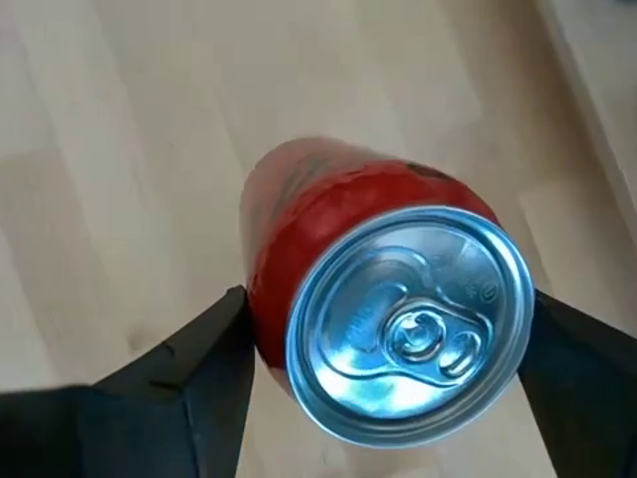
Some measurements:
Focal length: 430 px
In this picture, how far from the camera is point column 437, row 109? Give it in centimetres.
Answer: About 24.3 centimetres.
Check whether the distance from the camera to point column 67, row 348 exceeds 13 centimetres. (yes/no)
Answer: Yes.
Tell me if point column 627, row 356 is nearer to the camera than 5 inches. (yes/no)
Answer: Yes.
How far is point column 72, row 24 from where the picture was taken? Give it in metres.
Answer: About 0.257 metres.
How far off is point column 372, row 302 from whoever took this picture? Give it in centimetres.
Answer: About 8.5 centimetres.
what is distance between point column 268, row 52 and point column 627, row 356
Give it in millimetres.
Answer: About 234 millimetres.
